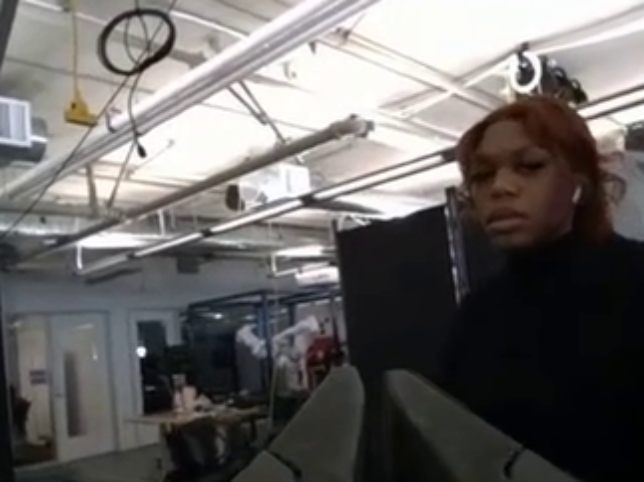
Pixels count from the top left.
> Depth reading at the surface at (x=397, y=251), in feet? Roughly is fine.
8 feet
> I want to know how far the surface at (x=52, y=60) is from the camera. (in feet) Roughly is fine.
13 feet
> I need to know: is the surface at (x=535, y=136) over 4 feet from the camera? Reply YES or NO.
NO
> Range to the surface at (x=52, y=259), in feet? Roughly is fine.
19 feet
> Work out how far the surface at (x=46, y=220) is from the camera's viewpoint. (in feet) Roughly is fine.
19 feet
